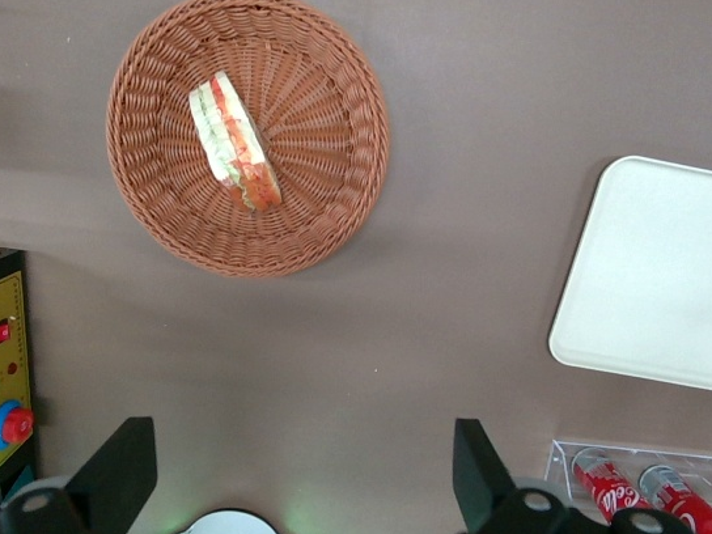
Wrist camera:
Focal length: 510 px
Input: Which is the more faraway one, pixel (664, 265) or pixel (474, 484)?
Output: pixel (664, 265)
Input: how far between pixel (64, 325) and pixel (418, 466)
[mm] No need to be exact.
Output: around 504 millimetres
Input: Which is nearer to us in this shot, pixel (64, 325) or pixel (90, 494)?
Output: pixel (90, 494)
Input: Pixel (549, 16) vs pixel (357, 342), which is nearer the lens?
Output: pixel (549, 16)
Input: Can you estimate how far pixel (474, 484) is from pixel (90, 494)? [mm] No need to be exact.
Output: around 88 millimetres
